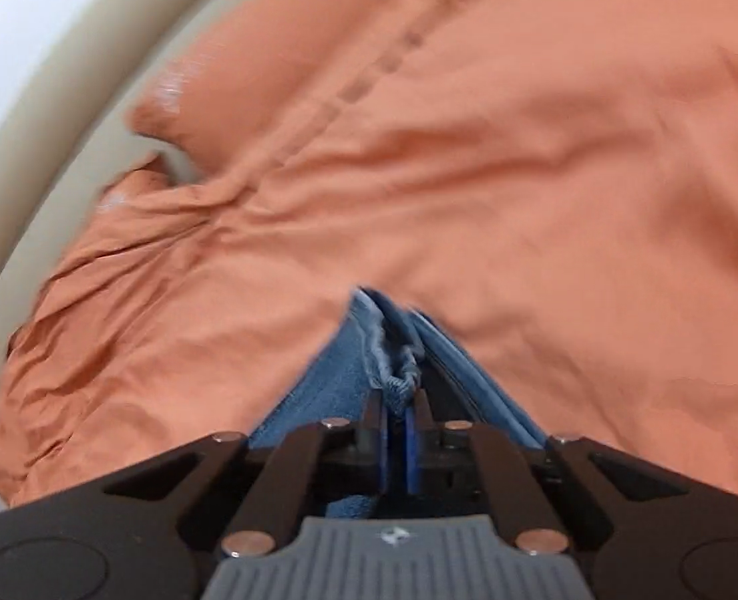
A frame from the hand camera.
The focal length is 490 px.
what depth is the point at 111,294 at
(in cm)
about 81.6 cm
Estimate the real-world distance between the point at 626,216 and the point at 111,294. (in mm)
about 846 mm
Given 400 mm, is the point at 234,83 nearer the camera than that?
no
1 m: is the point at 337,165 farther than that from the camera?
no
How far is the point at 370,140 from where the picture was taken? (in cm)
about 44.9 cm
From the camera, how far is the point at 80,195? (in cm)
about 104.8 cm
